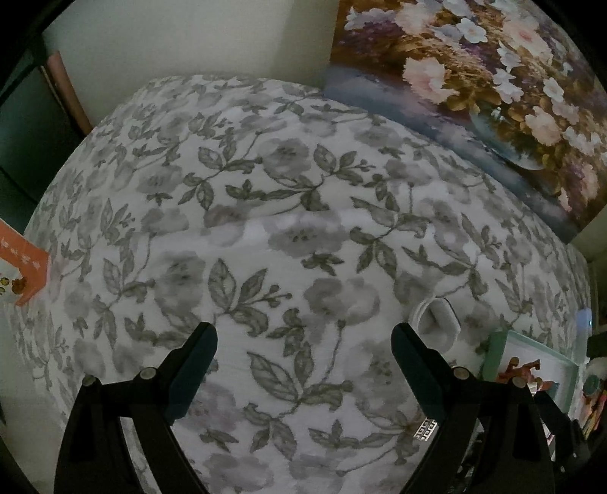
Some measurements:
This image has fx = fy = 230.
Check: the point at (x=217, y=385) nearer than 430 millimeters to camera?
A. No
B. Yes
B. Yes
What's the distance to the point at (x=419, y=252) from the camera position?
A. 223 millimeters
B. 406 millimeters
A. 223 millimeters
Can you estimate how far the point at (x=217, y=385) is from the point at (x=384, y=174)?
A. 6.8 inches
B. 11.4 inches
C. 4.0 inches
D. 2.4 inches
B. 11.4 inches
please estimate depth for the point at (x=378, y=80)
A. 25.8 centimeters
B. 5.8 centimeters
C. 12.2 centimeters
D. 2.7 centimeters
A. 25.8 centimeters
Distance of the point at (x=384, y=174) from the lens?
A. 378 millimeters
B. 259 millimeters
B. 259 millimeters
